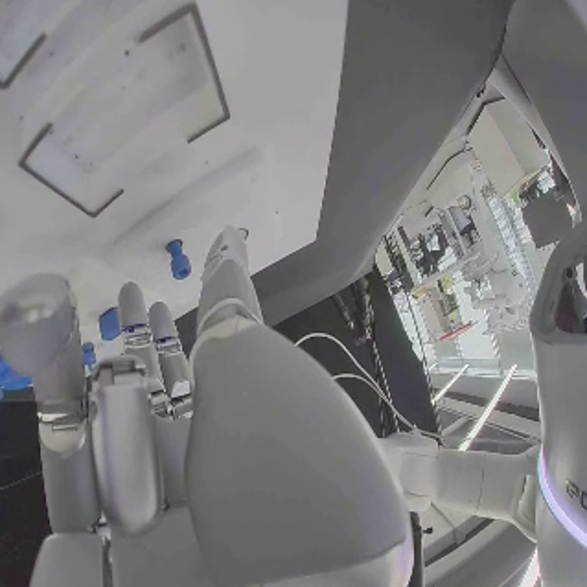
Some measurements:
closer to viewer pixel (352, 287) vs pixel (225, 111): pixel (225, 111)
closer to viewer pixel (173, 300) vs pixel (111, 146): pixel (111, 146)
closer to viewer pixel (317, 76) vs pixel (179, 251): pixel (317, 76)
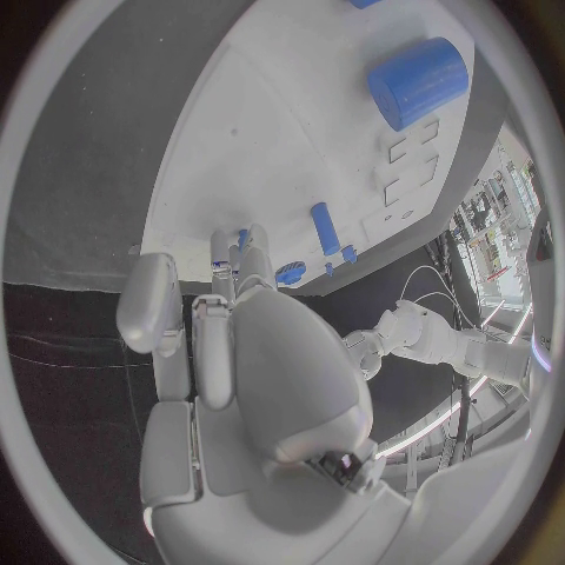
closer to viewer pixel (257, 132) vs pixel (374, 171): pixel (257, 132)
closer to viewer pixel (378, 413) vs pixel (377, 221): pixel (377, 221)
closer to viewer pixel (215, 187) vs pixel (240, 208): pixel (215, 187)
